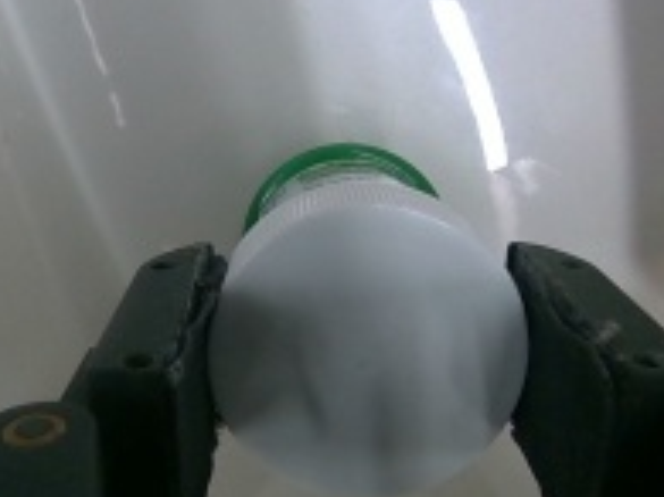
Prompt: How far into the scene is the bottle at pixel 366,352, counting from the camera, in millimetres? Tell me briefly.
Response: Approximately 89 mm.

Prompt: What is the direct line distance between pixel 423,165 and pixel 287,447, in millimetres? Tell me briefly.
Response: Somewhere around 88 mm.

